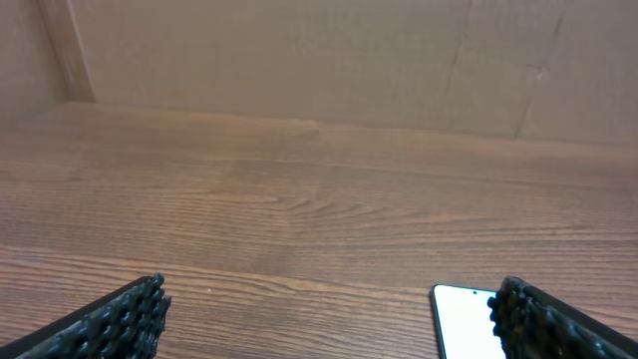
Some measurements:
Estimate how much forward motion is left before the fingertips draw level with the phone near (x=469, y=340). 99 mm
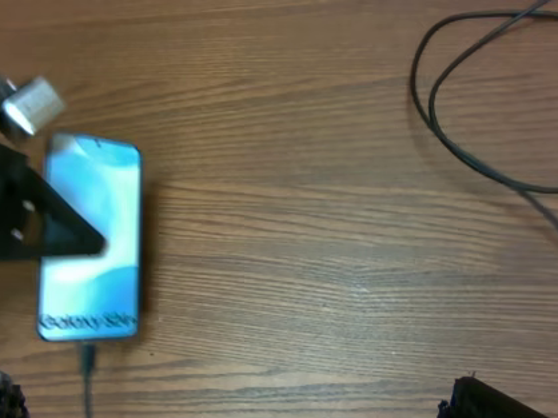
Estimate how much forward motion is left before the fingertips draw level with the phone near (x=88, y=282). 208 mm
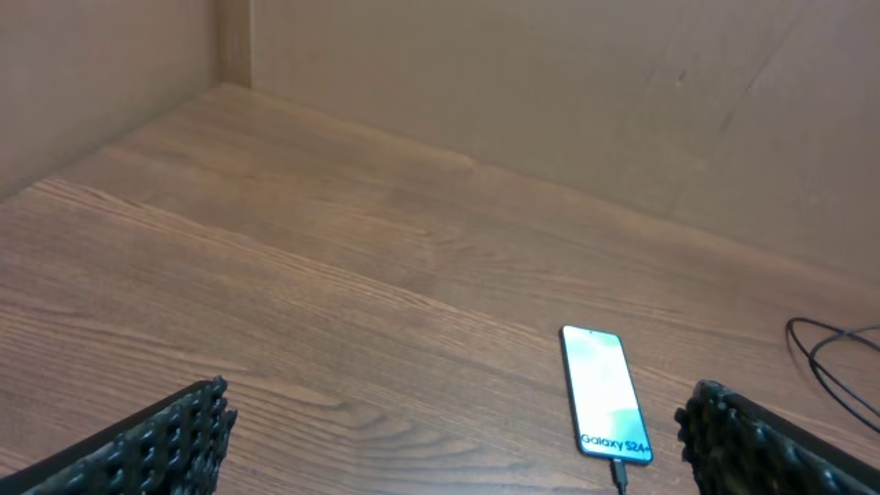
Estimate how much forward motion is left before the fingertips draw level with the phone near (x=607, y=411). 270 mm
